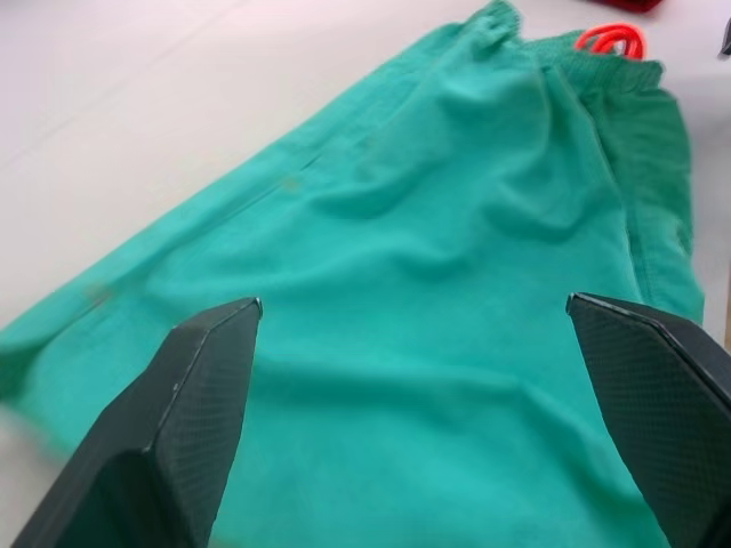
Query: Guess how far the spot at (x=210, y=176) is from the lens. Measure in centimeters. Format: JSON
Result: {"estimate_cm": 25.9}
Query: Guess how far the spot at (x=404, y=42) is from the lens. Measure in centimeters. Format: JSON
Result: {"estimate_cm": 34.3}
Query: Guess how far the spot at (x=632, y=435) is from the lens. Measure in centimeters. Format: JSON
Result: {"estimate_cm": 7.7}
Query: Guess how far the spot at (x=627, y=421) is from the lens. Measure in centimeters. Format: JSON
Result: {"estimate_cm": 7.8}
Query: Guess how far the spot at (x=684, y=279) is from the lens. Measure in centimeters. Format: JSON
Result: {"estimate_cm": 22.0}
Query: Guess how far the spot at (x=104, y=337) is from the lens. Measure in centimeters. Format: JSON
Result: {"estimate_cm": 19.4}
